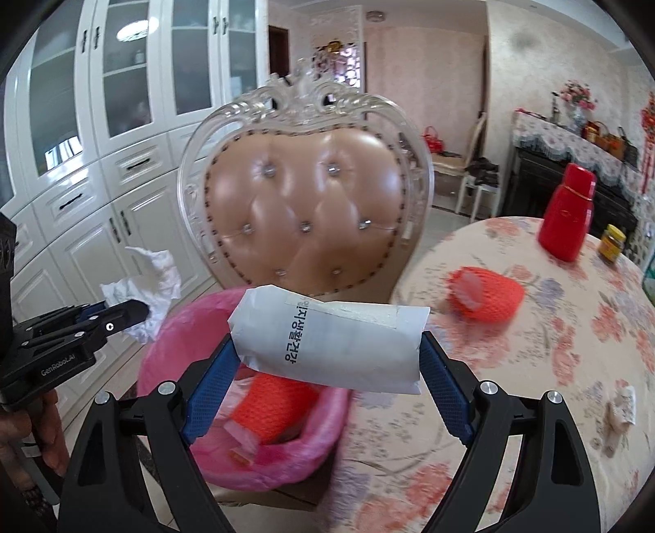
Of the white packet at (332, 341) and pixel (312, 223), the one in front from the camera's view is the white packet at (332, 341).
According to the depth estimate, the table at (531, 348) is 26.3 centimeters from the camera.
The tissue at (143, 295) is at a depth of 15.2 centimeters.
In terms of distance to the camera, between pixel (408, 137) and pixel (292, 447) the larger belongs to pixel (408, 137).
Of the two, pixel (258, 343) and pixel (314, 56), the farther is pixel (314, 56).
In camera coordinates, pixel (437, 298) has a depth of 35.5 centimeters.
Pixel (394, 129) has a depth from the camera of 45.0 centimeters.
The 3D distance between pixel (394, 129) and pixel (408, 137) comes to 3.4 centimeters.
